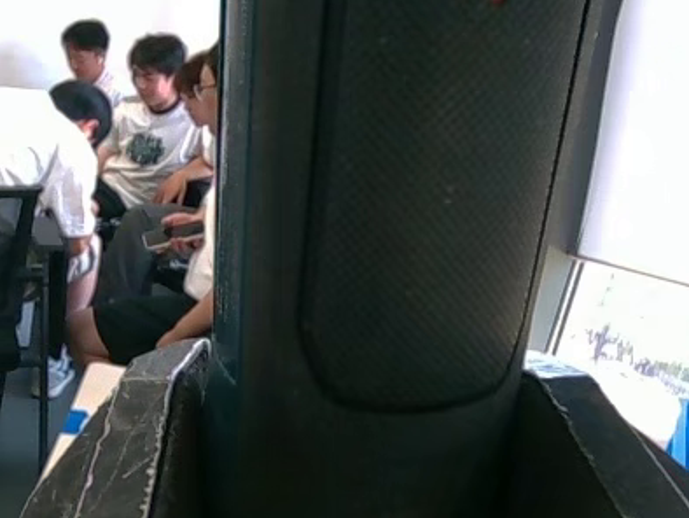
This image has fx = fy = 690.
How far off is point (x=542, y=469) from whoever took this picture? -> 7.7cm
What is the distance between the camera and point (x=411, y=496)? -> 7.4cm
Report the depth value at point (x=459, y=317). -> 6.8cm
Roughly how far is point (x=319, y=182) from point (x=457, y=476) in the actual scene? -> 3.6cm
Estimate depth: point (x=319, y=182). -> 6.2cm
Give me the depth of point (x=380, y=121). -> 6.0cm
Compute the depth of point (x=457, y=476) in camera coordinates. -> 7.6cm
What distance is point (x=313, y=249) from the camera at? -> 6.4cm
